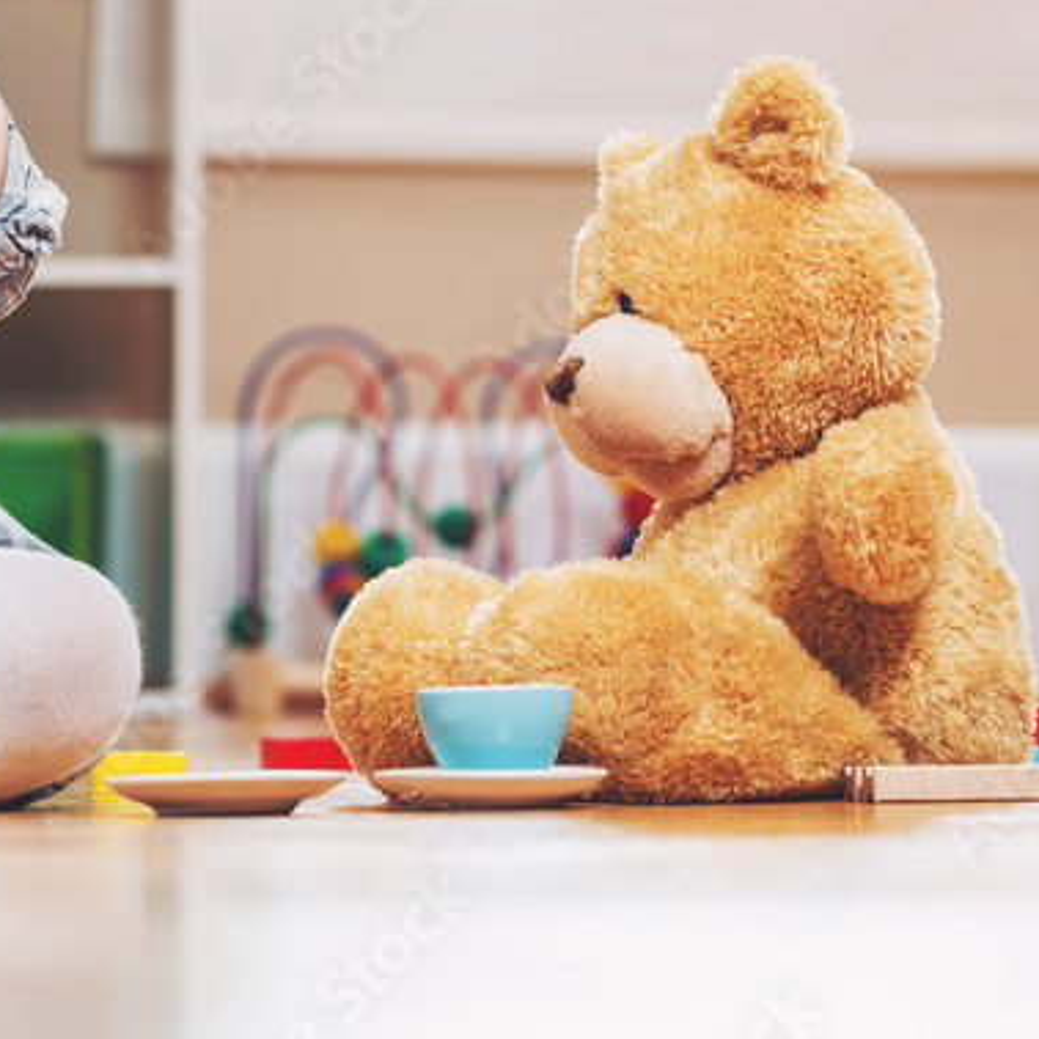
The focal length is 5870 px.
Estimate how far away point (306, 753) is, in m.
3.42
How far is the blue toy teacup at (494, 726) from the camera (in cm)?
298.5
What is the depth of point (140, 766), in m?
3.28
